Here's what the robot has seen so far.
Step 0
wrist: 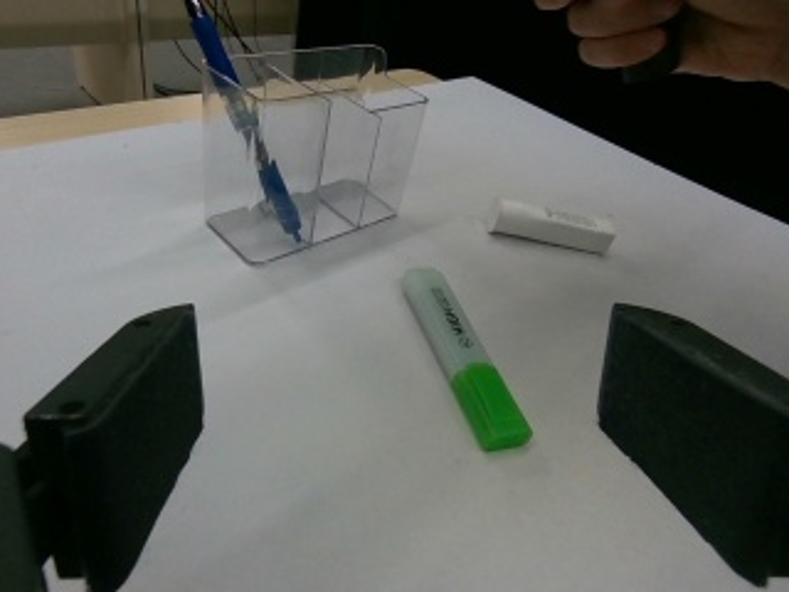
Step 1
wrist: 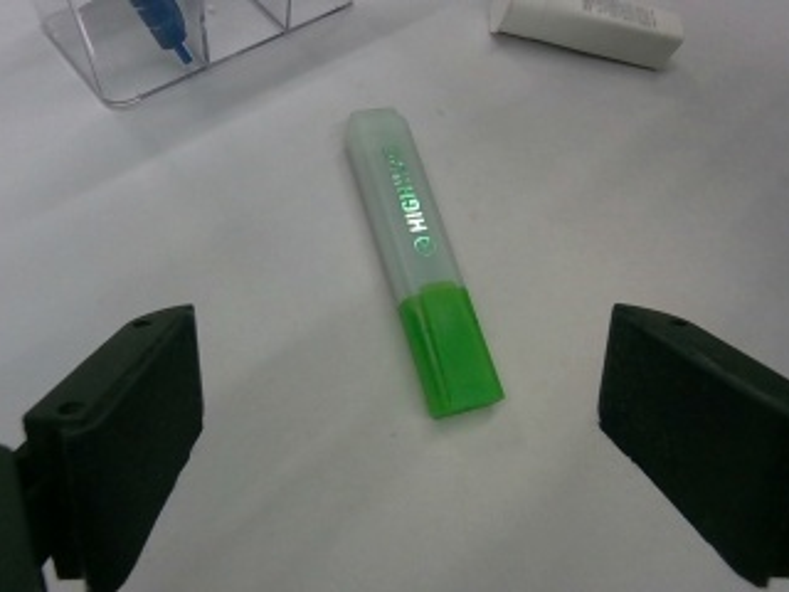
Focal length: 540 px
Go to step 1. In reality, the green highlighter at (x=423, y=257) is 2.4cm wide.
